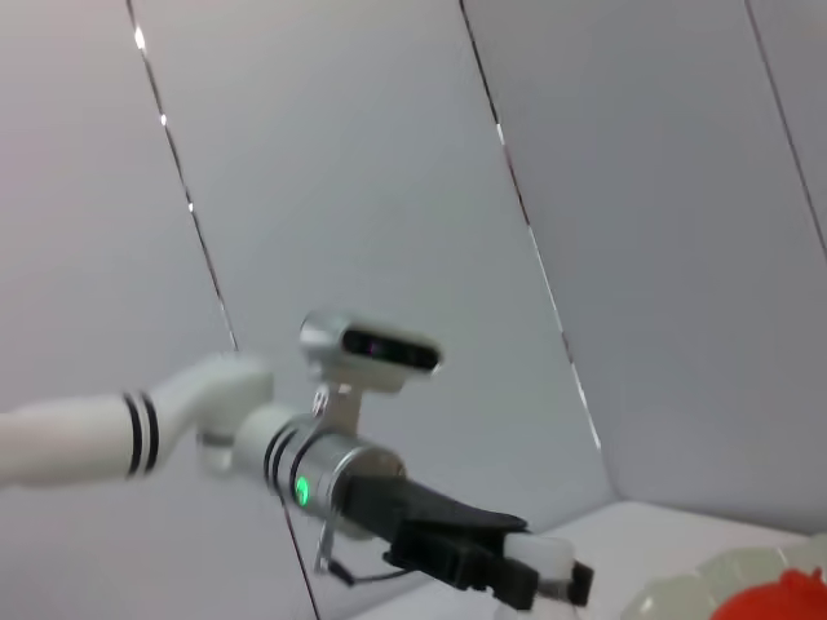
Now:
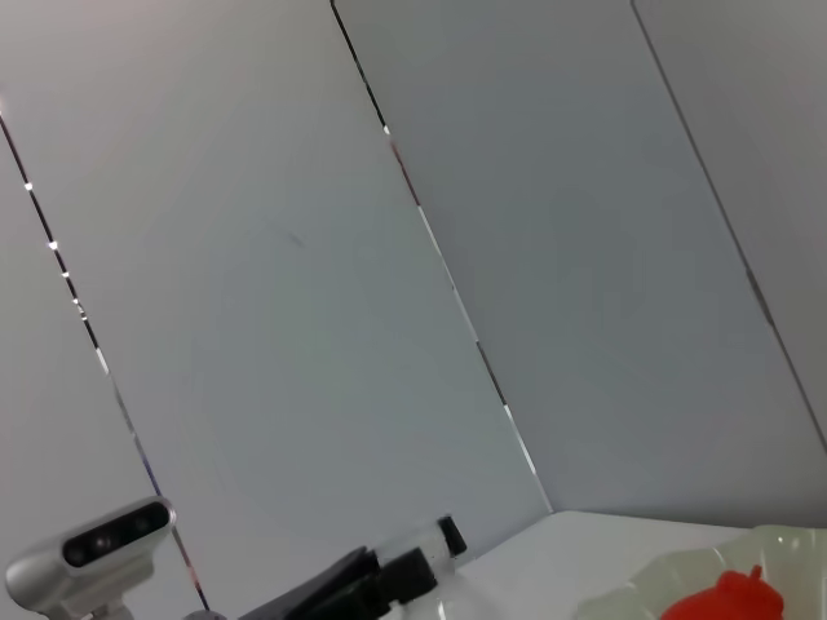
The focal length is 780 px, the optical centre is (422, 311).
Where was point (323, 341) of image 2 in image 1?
[419, 317]
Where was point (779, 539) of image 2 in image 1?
out of view
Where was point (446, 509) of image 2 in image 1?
[517, 484]
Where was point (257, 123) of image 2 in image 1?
[378, 108]
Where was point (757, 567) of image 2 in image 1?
[818, 569]
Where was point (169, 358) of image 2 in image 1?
[282, 319]
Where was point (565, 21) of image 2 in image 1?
[687, 41]
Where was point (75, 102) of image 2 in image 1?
[219, 78]
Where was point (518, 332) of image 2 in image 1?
[604, 327]
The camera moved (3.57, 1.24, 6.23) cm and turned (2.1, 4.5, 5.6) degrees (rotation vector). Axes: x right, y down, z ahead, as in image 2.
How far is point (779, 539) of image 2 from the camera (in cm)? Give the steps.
Same point in image 1: out of view, so can't triangulate
Depth ≈ 53.1 cm
